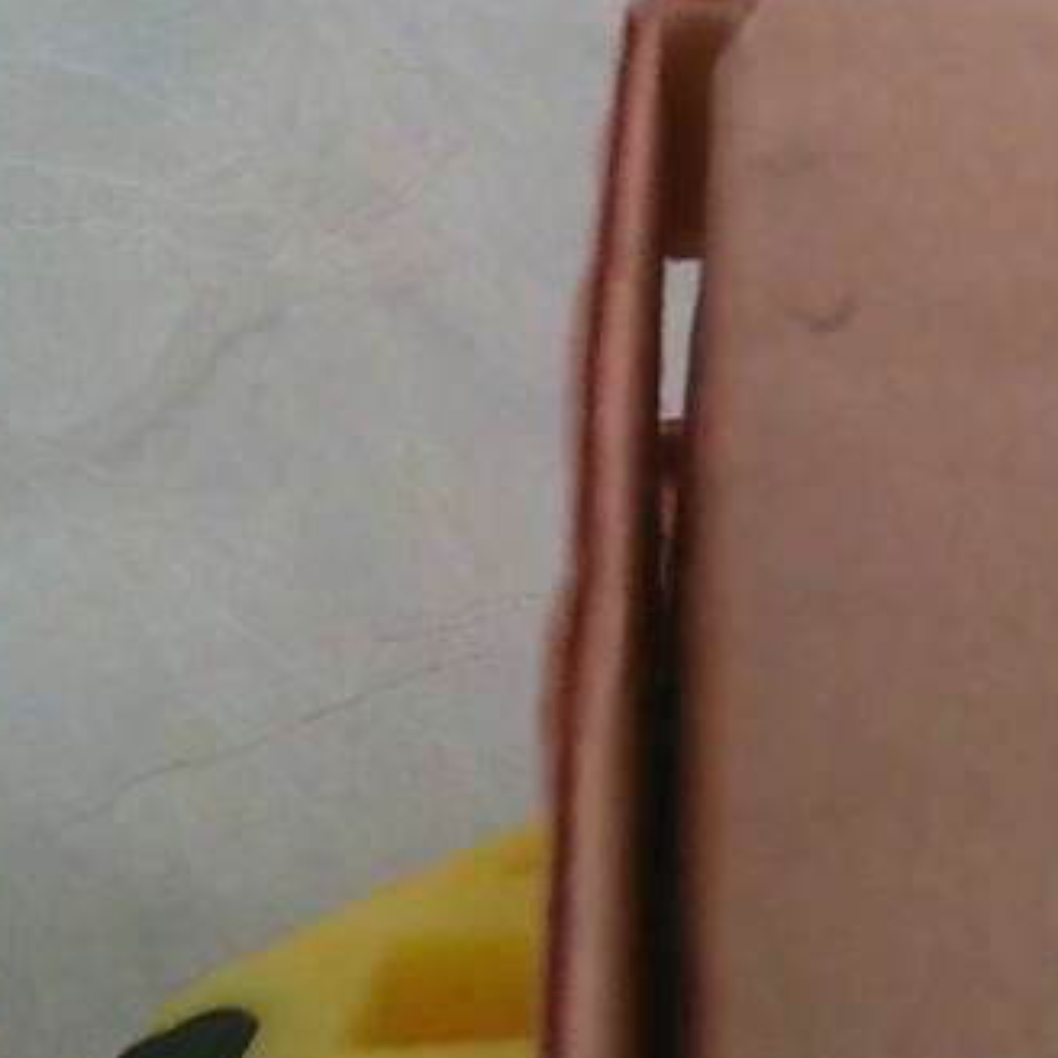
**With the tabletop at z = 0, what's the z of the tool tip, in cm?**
10.4cm

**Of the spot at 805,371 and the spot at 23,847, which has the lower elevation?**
The spot at 23,847

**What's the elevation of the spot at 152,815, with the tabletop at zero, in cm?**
0.0cm

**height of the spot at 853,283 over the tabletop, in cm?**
14.5cm

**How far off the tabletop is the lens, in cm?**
17.3cm

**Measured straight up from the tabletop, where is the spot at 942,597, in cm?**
14.6cm

